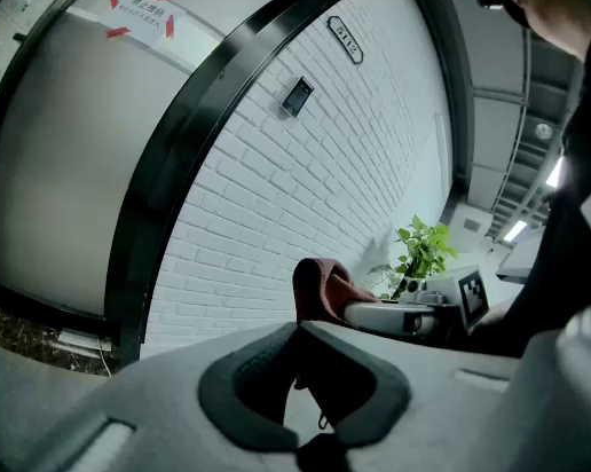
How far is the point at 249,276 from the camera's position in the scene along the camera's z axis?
0.735 metres

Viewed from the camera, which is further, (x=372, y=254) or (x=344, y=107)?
(x=372, y=254)

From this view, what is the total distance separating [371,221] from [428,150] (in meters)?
1.191

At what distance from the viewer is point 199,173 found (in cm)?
47.9

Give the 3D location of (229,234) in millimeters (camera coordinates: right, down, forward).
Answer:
(-242, -7, 613)

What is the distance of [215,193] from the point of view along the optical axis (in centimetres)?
53.2

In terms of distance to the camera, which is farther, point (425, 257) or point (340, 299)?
point (425, 257)

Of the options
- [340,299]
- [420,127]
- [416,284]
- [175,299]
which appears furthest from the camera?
[420,127]

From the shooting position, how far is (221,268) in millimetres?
644

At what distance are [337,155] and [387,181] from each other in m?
0.576

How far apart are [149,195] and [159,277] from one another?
295 mm

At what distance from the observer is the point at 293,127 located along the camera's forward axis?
0.594 m

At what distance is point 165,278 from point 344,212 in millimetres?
898

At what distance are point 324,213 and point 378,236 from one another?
715 mm

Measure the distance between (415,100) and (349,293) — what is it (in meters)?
1.647

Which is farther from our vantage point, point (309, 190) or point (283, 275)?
point (283, 275)

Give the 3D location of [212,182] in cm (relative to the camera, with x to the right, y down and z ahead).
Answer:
(-26.4, -17.1, 51.3)

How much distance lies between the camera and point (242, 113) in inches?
18.80

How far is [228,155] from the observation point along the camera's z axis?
0.508 metres

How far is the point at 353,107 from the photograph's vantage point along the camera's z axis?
2.316ft

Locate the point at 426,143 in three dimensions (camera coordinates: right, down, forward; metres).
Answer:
(1.279, -0.923, 1.343)

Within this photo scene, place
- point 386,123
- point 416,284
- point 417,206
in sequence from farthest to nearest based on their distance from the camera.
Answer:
1. point 417,206
2. point 386,123
3. point 416,284

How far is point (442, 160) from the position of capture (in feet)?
5.862
